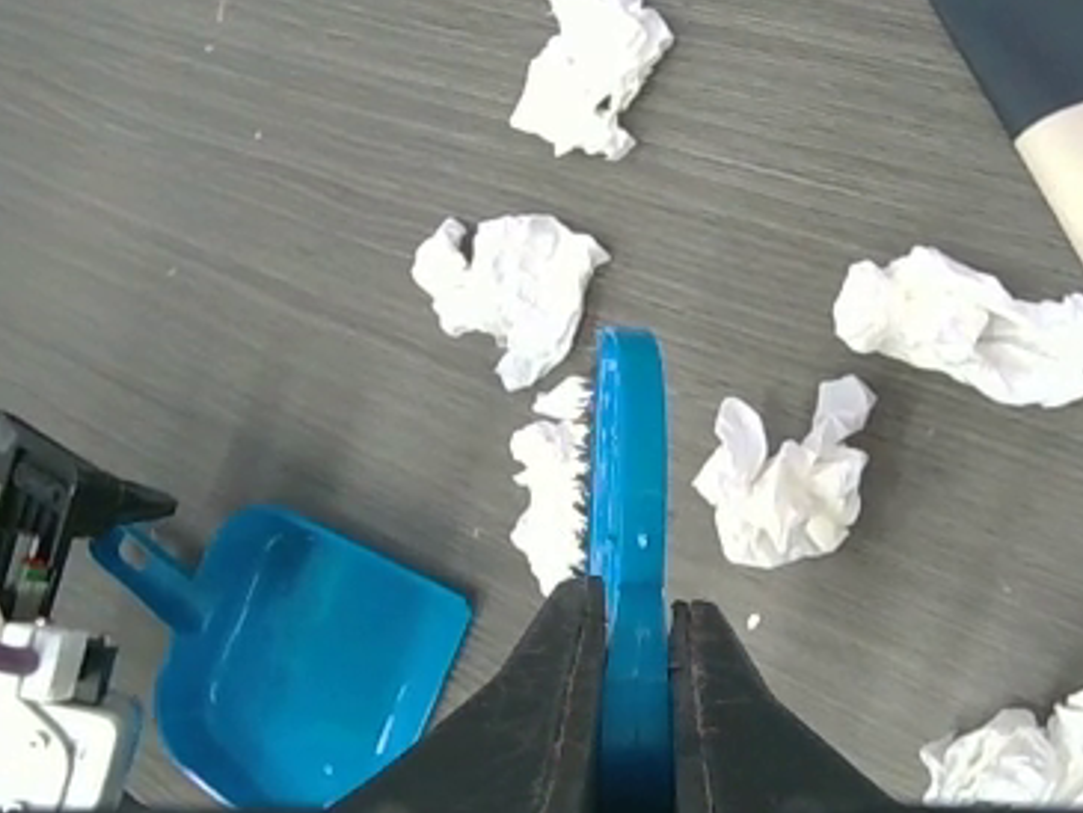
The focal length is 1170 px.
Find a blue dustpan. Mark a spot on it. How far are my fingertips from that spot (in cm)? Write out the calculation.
Where the fingertips would meet: at (638, 619), depth ≈ 14.9 cm
Blue dustpan: at (304, 675), depth ≈ 46.0 cm
Ahead = object depth − fingertip depth = 46.0 − 14.9 = 31.1 cm
Right of the fingertips ≈ -13.8 cm
Down from the fingertips ≈ 6.0 cm
Total distance = √(ahead² + right² + down²) = √(31.1² + (-13.8)² + 6.0²) = 34.5 cm
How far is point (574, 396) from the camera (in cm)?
40.0
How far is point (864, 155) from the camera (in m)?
0.38
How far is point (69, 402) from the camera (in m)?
0.54
